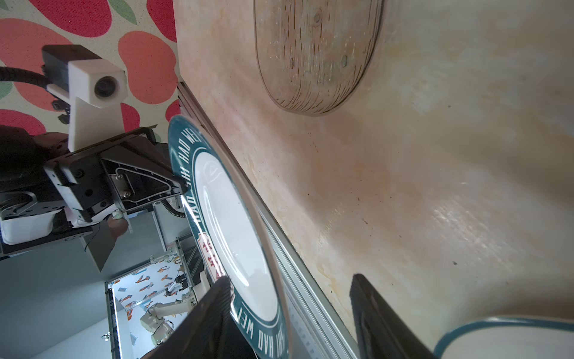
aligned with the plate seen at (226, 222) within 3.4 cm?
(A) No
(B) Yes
(A) No

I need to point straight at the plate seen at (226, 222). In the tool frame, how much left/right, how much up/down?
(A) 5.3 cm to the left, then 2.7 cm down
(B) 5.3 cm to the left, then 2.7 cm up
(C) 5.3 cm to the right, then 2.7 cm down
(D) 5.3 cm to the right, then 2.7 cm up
(A) 5.3 cm to the left, then 2.7 cm down

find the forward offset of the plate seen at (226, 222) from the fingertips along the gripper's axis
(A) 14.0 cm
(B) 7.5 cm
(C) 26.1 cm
(B) 7.5 cm

